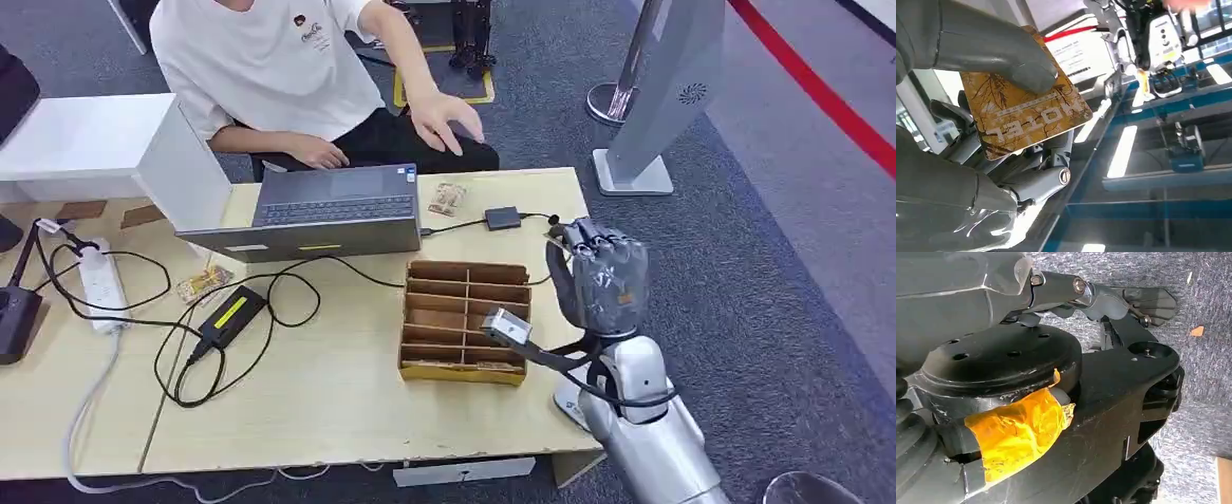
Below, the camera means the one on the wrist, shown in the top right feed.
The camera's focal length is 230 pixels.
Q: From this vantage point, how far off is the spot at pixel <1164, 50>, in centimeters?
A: about 175.3 centimeters
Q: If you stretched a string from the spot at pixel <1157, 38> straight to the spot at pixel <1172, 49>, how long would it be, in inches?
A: about 6.0 inches
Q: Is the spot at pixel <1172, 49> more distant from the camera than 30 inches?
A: yep
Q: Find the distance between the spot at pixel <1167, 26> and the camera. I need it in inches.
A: about 67.6 inches
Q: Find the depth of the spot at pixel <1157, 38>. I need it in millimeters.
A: about 1726 millimeters
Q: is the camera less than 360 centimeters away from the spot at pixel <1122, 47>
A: yep
